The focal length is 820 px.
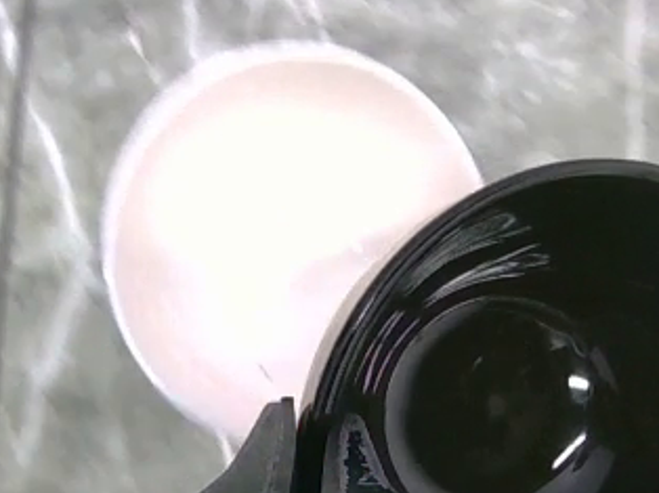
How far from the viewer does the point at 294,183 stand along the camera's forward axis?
26.9 cm

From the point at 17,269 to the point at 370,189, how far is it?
118 mm

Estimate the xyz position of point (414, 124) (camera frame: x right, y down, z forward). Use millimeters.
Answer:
(26, -37, 258)

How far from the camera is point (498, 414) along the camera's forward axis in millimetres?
191

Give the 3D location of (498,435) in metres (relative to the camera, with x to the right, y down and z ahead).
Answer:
(0.040, 0.045, 0.190)

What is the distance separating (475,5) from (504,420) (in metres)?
0.204

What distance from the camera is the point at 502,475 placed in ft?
0.623

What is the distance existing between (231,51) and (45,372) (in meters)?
0.129

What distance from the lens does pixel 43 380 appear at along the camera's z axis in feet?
0.887

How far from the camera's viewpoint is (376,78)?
0.821 ft

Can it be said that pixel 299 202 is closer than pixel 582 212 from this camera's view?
No

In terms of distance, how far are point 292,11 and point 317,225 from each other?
0.281ft

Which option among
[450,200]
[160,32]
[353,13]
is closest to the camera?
[450,200]

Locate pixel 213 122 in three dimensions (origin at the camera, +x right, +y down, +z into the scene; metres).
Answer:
(-0.033, -0.035, 0.240)

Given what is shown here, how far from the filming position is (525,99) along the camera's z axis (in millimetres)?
346

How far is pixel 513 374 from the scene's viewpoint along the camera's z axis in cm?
19.2

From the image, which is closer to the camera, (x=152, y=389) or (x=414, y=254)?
(x=414, y=254)

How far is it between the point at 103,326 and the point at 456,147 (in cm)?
13.1

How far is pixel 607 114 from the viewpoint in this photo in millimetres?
361

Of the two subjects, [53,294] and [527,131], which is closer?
[53,294]

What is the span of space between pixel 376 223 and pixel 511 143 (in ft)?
0.298

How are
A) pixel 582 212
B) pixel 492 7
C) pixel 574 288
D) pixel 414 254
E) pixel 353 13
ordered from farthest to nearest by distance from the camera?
pixel 492 7 > pixel 353 13 > pixel 574 288 > pixel 582 212 > pixel 414 254

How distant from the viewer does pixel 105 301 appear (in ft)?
0.918
